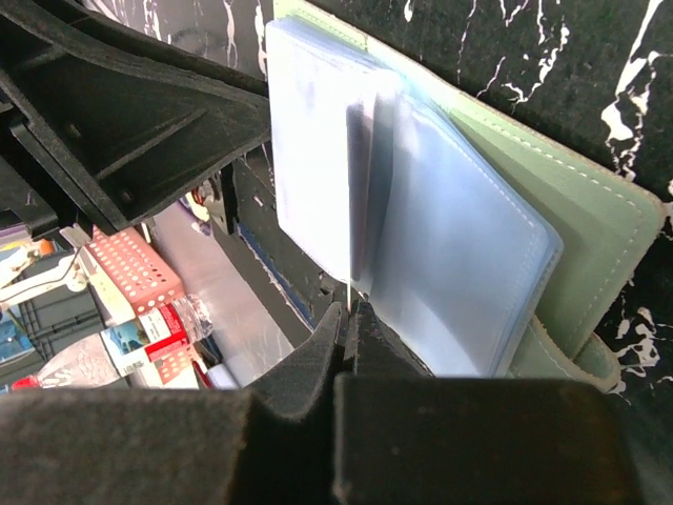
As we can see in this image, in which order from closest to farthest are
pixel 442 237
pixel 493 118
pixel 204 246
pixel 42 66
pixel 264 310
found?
pixel 493 118, pixel 442 237, pixel 42 66, pixel 264 310, pixel 204 246

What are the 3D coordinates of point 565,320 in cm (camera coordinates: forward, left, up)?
(11.0, -5.8, -1.7)

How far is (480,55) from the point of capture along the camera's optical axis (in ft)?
0.368

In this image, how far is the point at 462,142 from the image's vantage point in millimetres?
117

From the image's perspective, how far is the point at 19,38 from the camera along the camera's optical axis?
151 mm

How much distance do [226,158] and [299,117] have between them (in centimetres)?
4.5

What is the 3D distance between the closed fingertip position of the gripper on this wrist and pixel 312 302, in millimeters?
126

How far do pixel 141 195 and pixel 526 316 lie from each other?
156mm

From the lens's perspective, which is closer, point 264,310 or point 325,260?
point 325,260

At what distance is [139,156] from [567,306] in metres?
0.164

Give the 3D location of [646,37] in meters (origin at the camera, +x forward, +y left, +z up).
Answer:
(0.080, -0.057, 0.040)

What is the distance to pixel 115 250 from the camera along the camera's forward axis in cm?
75.9

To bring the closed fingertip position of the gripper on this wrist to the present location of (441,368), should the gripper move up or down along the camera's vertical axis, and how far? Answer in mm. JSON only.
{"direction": "down", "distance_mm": 19}

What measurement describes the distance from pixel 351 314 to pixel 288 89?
0.298 feet

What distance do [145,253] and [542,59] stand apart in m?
0.752

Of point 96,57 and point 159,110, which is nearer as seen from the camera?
point 96,57

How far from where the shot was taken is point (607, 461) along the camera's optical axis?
0.093 ft

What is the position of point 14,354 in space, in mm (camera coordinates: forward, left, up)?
(2495, 1673, -530)

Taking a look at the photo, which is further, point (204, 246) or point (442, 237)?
point (204, 246)

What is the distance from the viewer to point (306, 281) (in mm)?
277

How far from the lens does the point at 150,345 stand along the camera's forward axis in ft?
1.930

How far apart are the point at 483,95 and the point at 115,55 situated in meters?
0.126

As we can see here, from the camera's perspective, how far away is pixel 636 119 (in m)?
0.086

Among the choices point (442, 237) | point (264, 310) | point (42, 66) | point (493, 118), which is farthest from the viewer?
point (264, 310)

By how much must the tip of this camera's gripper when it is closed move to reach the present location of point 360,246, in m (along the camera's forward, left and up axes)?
(0.023, -0.005, 0.021)

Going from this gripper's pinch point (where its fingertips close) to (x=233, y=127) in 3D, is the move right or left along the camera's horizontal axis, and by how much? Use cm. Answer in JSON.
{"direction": "left", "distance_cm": 4.8}

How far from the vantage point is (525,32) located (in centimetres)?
10.0
